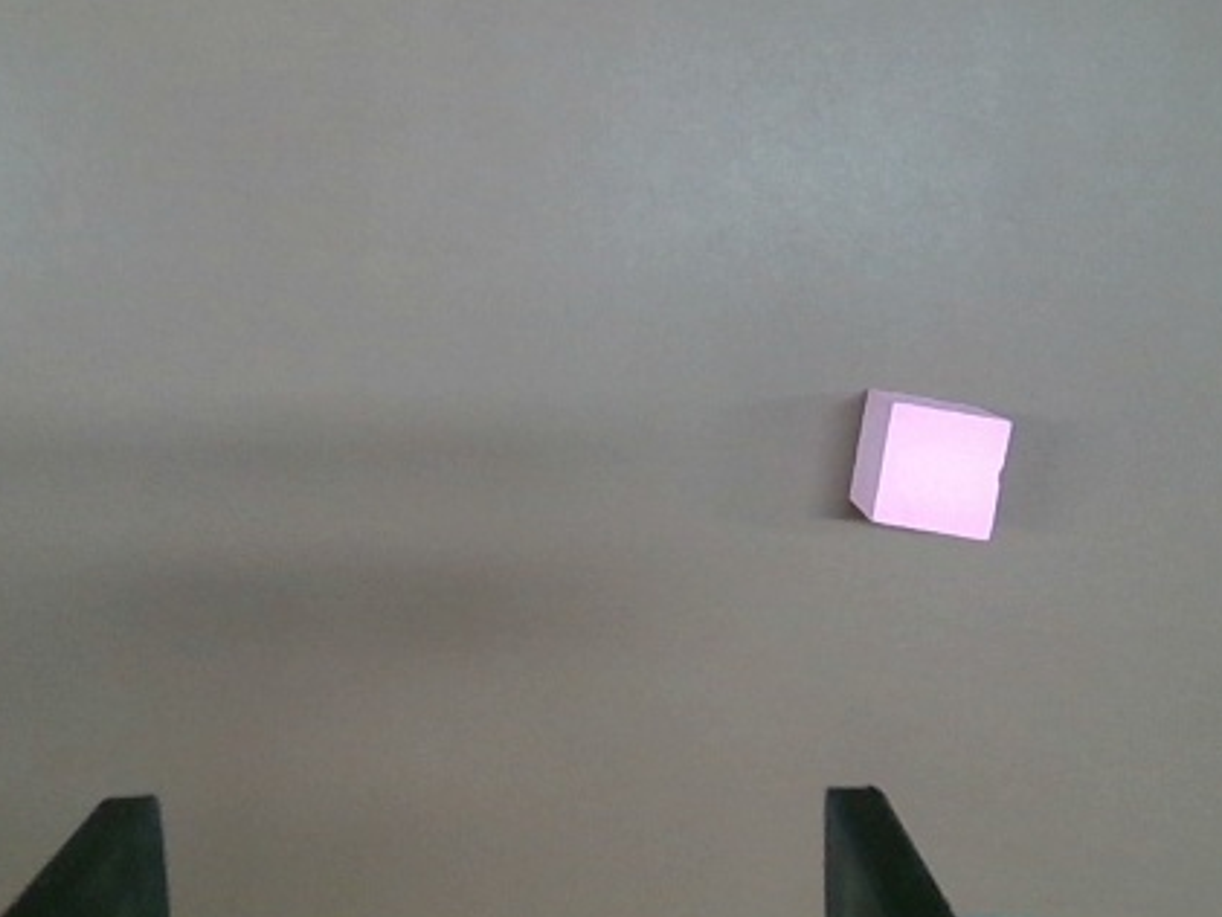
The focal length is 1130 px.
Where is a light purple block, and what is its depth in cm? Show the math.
Pixel: (930, 457)
Edge pixels: (856, 453), (997, 477)
Apparent size = √((997 − 856)² + (477 − 453)²) = 143 px
Real size ≈ 7.1 cm
Distance from the camera = focal length × real size / apparent size = 1130 × 7.1 / 143 = 56.1 cm
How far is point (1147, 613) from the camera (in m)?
0.625
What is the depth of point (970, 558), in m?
0.626
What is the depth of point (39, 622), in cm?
65.0
